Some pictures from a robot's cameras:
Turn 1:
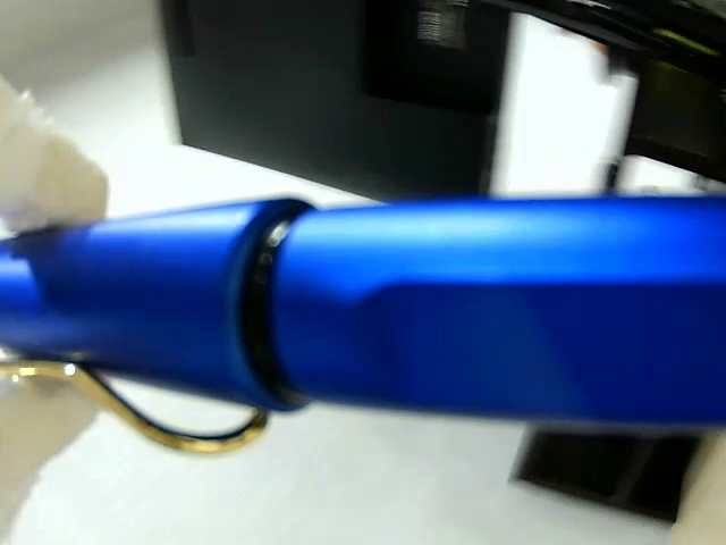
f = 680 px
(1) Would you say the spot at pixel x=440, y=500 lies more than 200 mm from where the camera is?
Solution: Yes
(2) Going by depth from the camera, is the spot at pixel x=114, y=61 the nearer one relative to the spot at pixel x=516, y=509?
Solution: No
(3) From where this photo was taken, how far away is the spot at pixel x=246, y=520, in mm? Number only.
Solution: 337
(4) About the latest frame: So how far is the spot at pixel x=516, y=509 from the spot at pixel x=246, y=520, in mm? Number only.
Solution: 149
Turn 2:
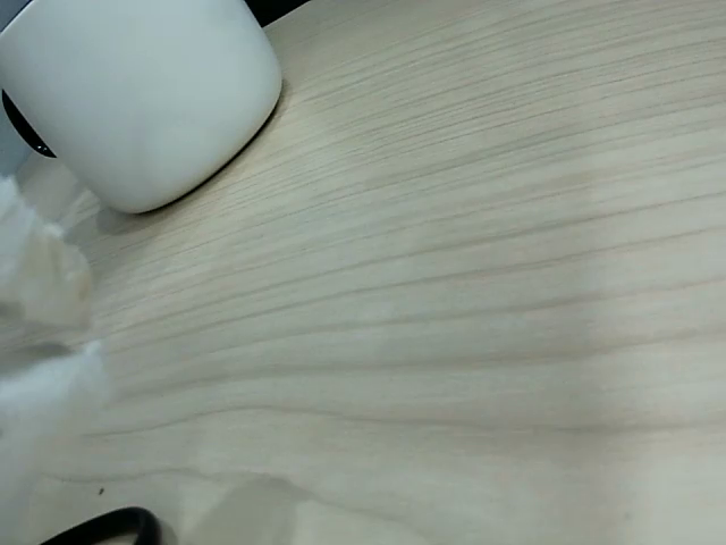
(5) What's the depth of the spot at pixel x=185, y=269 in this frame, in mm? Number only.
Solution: 86
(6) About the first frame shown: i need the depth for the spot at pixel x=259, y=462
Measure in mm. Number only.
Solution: 362
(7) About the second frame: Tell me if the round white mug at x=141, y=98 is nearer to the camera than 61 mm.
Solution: No
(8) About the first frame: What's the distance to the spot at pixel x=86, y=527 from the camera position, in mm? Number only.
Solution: 318
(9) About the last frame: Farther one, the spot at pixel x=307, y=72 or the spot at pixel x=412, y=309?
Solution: spot at pixel x=307, y=72
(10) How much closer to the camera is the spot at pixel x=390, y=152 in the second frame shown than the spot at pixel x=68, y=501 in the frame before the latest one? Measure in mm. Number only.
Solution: 248
